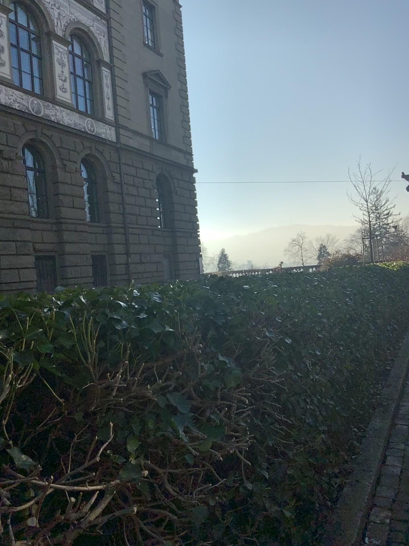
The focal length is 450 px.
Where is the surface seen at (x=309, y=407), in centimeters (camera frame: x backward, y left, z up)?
(-262, -61, -81)

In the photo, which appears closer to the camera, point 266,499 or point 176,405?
point 176,405

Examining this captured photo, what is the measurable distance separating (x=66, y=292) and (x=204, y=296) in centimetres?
76

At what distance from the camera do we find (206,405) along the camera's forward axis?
5.47 ft

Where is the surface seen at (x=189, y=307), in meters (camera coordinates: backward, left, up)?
(-1.72, 0.05, -0.15)

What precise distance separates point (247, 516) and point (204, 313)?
30.2 inches

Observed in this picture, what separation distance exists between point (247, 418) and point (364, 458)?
6.09 ft

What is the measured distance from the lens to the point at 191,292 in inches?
73.0

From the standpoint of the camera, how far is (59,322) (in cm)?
115

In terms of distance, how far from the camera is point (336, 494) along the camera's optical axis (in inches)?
109

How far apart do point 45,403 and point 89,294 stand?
0.31m

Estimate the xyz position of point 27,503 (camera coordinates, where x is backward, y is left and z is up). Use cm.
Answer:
(-83, 32, -43)

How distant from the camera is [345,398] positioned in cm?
392

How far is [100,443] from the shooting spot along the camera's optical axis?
1.23 metres

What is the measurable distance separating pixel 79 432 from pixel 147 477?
35cm

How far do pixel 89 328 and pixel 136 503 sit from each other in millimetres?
474

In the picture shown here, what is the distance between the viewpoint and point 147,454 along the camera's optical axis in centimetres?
139

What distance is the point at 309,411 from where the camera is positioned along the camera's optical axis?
2.63 metres

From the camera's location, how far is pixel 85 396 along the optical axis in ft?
4.22
